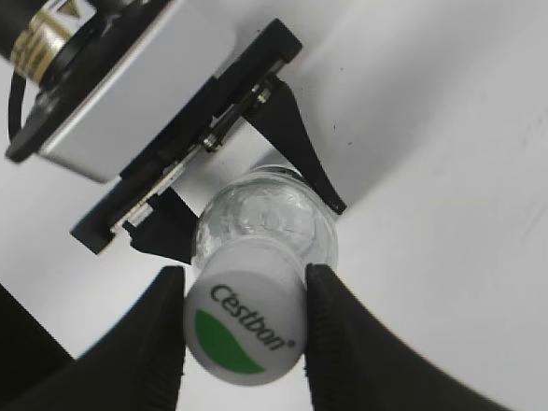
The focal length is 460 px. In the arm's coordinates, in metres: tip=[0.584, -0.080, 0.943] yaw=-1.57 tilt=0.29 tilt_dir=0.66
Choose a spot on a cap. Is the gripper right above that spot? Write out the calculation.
Cap: pixel (245, 327)
Where the gripper would land: (247, 303)
Gap right in the picture ~ 0.002 m
Gap up in the picture ~ 0.000 m
Picture right, in the arm's axes = (cos(yaw), sin(yaw)) = (cos(-1.57), sin(-1.57)) = (0.001, -1.000)
Picture up, in the arm's axes = (-sin(yaw), cos(yaw)) = (1.000, 0.001)
Move = gap right * picture right + gap up * picture up = 0.002 * (0.001, -1.000) + 0.000 * (1.000, 0.001) = (0.000, -0.002) m
New position = tip + move = (0.584, -0.080) + (0.000, -0.002) = (0.584, -0.082) m
Length of the move = sqrt(0.000**2 + (-0.002)**2) = 0.002 m
Lined up (within 0.02 m)? 0.002 < 0.02, so yes
